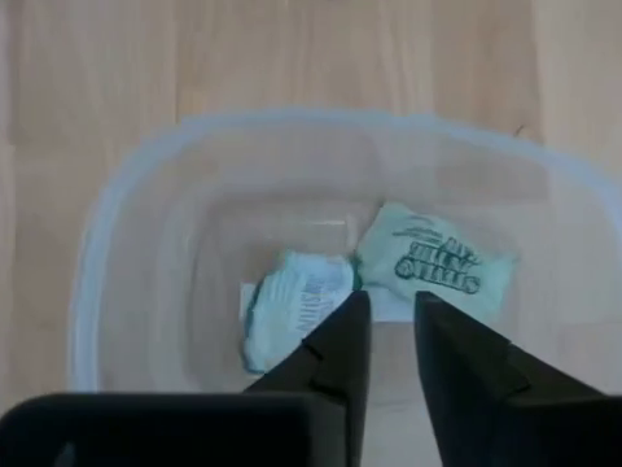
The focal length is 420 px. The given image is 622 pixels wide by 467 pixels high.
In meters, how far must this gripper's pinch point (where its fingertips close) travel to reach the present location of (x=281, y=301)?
0.035

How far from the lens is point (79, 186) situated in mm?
137

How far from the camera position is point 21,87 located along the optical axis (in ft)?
0.453

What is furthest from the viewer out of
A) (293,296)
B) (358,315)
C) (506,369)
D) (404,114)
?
(404,114)

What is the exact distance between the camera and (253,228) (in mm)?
143

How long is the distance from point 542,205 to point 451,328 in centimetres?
10.6

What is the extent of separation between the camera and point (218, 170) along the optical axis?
0.470 ft

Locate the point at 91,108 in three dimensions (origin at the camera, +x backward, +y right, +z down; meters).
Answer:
(-0.140, -0.070, -0.040)

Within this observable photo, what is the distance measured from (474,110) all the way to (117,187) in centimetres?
13.1

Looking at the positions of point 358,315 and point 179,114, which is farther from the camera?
point 179,114

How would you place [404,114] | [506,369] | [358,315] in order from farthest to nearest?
[404,114]
[358,315]
[506,369]

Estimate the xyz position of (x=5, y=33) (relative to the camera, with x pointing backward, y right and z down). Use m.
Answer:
(-0.139, -0.095, -0.062)

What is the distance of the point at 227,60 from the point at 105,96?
1.61 inches

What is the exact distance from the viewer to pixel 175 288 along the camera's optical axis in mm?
138

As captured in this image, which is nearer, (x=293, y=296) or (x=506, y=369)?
(x=506, y=369)

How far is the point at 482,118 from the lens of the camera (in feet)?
0.519

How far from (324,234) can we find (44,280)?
0.087 m

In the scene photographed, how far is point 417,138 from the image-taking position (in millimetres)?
154

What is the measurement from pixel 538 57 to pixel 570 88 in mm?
19

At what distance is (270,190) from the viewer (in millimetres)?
145

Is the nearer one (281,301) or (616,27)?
(281,301)

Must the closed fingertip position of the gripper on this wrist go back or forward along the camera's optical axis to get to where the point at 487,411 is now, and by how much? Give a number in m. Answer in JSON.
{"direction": "back", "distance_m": 0.047}

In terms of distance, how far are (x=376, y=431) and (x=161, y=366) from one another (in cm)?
7.3

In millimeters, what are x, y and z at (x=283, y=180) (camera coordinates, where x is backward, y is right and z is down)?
(-146, -9, -18)

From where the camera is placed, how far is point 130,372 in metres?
0.134

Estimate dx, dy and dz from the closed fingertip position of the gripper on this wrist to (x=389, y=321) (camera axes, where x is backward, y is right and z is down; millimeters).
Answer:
(-36, 7, 11)

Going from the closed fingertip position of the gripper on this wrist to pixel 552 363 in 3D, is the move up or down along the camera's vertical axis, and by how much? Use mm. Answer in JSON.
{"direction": "down", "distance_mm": 31}
